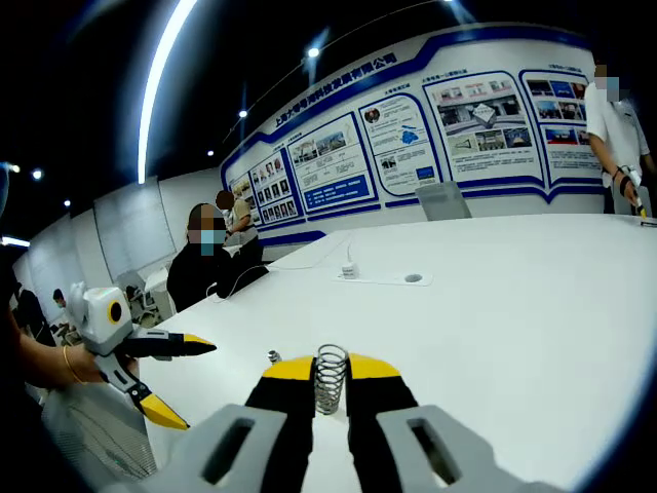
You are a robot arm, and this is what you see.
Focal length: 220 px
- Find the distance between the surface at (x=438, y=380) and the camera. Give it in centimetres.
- Looks like 20.1 cm.
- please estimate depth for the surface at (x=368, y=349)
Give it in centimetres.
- Looks like 29.8 cm.
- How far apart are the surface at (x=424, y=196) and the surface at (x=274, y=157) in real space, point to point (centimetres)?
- roughly 262.6 cm
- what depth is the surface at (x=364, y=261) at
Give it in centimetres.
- The depth is 67.8 cm.
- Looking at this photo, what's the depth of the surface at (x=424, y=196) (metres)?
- Depth: 1.292 m.
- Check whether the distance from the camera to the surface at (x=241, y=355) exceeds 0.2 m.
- Yes
